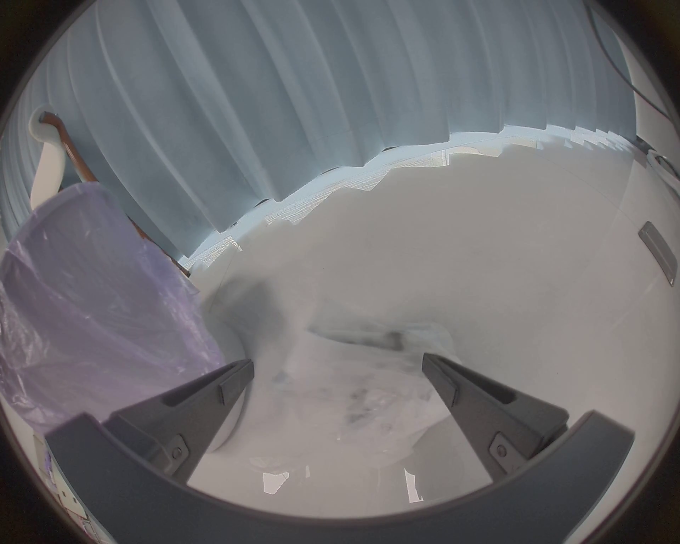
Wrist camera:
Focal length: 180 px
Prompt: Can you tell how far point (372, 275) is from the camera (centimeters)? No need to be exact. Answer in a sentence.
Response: From the lens, point (372, 275) is about 21 centimeters away.

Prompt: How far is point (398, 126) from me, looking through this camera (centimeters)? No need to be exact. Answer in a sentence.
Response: From the viewpoint of this photo, point (398, 126) is 37 centimeters away.

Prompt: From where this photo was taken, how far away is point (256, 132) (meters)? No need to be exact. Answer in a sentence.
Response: Point (256, 132) has a depth from the camera of 0.32 meters.

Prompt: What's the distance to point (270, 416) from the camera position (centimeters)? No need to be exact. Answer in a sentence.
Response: In this image, the depth of point (270, 416) is roughly 14 centimeters.

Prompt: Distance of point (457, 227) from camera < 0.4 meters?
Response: yep

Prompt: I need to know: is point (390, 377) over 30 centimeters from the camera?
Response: nope

